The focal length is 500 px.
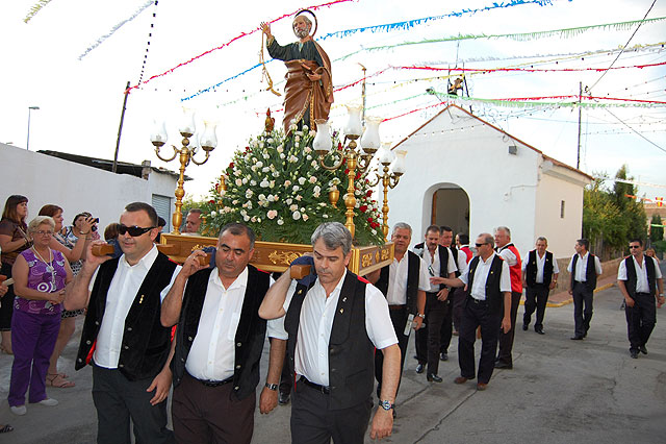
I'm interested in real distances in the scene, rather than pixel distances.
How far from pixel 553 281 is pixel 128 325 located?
892 centimetres

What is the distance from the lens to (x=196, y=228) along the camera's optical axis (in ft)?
22.4

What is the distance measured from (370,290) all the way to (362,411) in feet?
2.18

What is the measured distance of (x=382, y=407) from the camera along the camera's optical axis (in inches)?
102

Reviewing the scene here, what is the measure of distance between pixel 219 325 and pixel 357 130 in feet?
7.14

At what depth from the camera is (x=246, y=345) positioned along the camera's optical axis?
110 inches

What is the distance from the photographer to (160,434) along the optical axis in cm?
298

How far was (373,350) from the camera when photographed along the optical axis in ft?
9.32

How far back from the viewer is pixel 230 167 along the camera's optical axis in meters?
4.72

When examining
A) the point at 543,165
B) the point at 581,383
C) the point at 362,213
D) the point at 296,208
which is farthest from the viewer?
the point at 543,165

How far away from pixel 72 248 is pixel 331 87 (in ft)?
11.6

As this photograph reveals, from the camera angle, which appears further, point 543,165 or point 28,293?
point 543,165

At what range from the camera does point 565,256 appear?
54.0ft

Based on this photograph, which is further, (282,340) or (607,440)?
(607,440)

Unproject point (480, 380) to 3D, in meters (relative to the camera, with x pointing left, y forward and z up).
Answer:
(-1.75, 5.91, -1.88)

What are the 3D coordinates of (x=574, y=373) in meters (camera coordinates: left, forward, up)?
(-3.32, 6.83, -2.08)

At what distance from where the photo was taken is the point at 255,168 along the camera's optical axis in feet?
14.3

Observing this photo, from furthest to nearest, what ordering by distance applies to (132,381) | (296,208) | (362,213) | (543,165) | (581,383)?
1. (543,165)
2. (581,383)
3. (362,213)
4. (296,208)
5. (132,381)

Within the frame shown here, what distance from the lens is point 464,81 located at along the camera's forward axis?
49.2ft

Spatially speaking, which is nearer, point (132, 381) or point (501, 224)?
point (132, 381)

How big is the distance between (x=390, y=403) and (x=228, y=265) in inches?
45.1

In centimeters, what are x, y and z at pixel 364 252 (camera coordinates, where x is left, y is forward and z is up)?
(-25, 396, -24)

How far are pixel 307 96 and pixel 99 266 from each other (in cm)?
298
